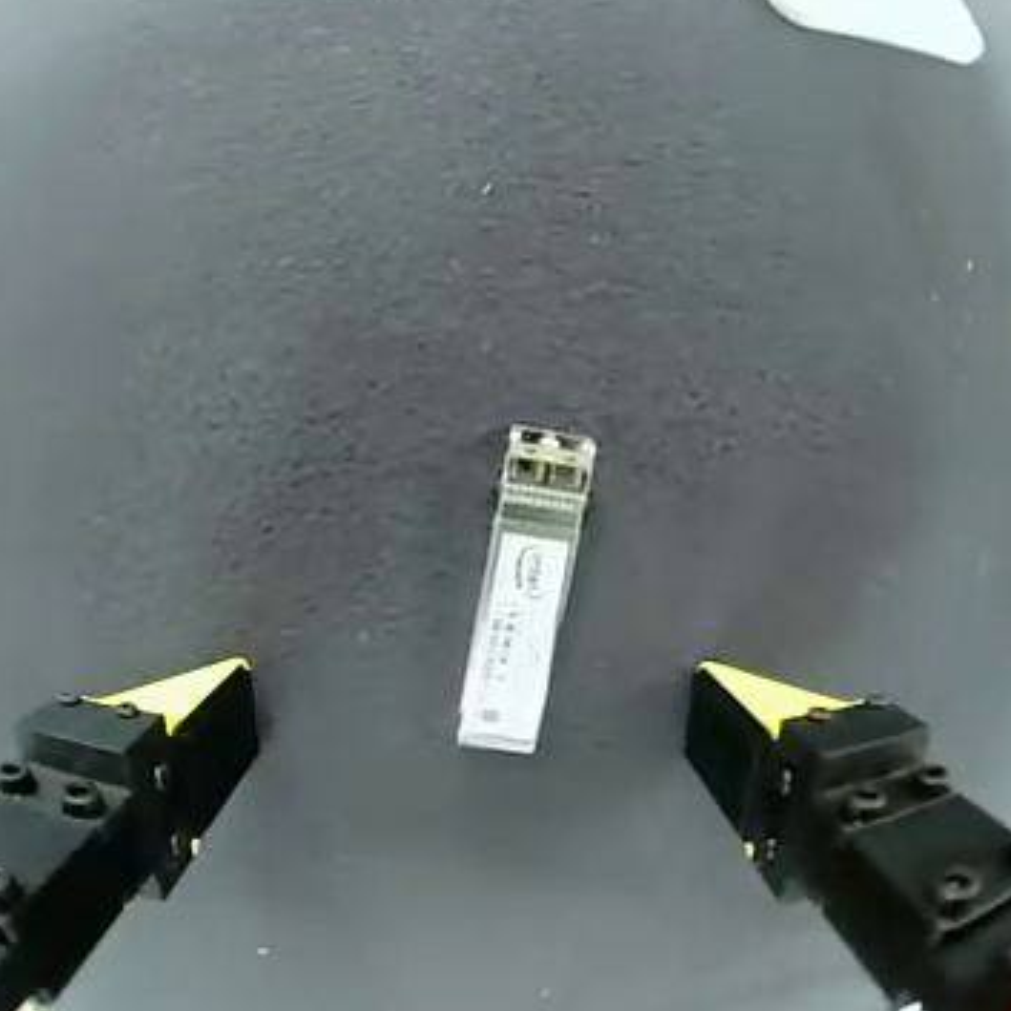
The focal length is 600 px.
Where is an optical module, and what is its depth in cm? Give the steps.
Position in the image: (522, 594)
Endpoints: (482, 583), (567, 599)
Span in the image = sqrt((567 - 482)**2 + (599 - 583)**2) = 86 px
Actual span ~ 1.5 cm
Depth = focal length * actual span / span in the image = 600 * 1.5 / 86 = 10.5 cm
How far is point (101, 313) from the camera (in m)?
0.107
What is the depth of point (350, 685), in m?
0.106
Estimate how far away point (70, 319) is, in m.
0.108
